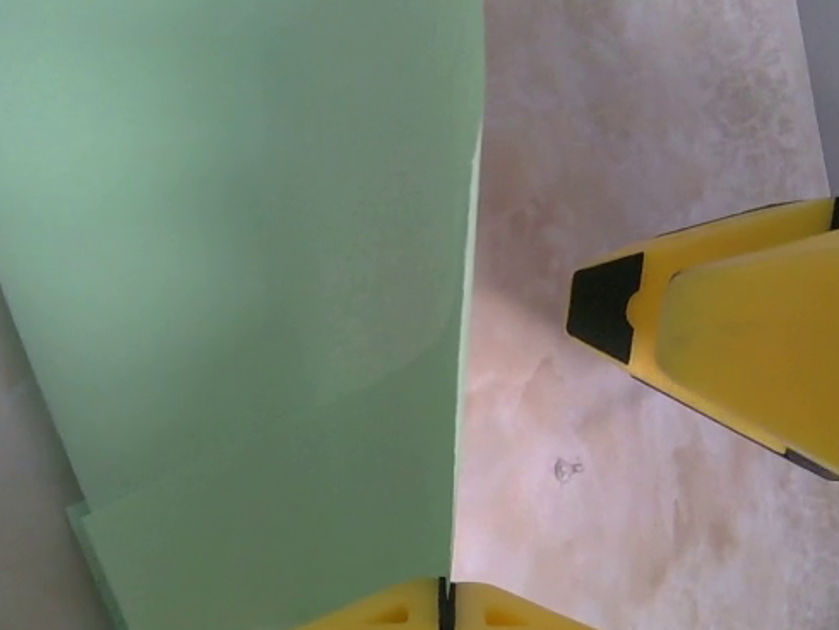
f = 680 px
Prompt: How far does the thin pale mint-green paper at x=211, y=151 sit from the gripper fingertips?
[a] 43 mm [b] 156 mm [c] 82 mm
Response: c

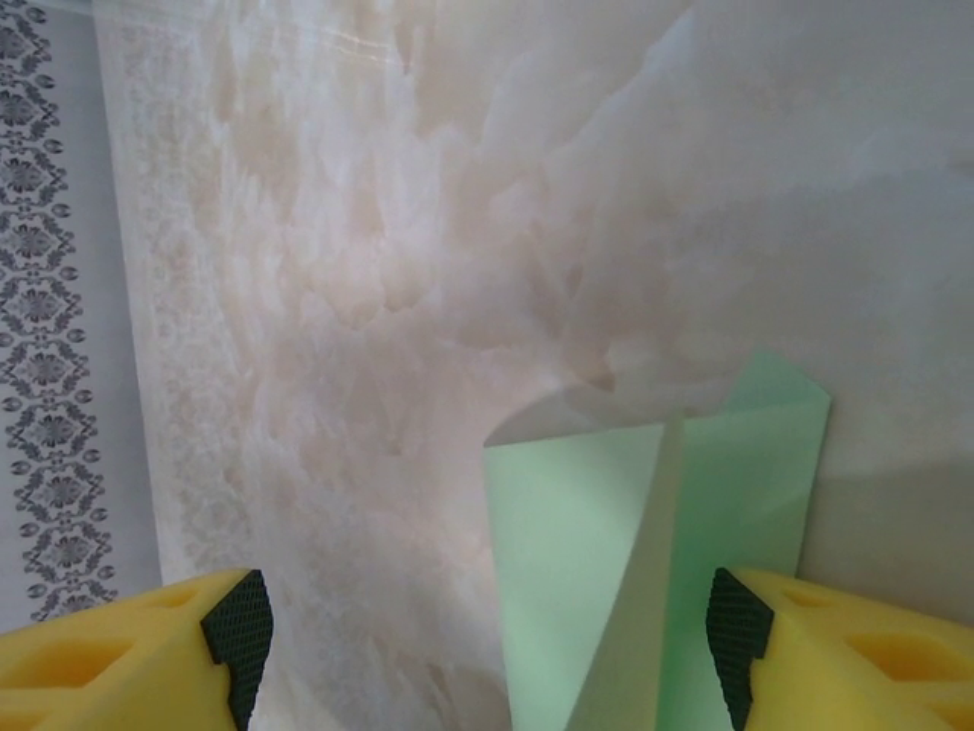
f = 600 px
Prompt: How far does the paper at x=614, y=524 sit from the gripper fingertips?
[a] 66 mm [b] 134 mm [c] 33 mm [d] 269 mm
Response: c

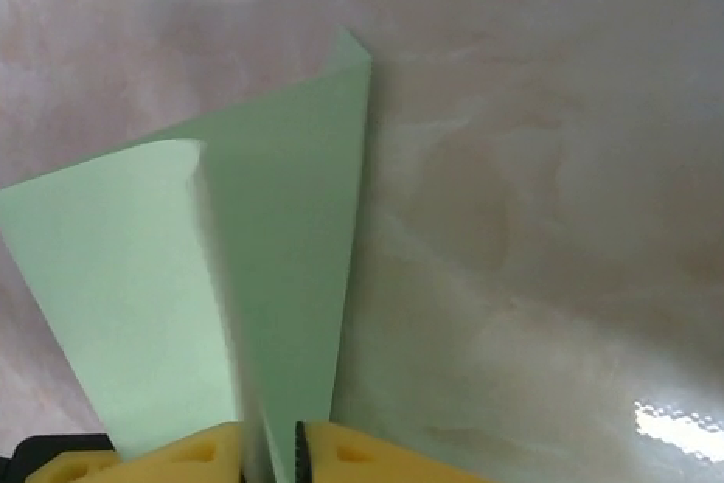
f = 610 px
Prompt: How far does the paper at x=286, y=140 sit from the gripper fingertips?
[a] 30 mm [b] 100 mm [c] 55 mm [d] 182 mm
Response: c

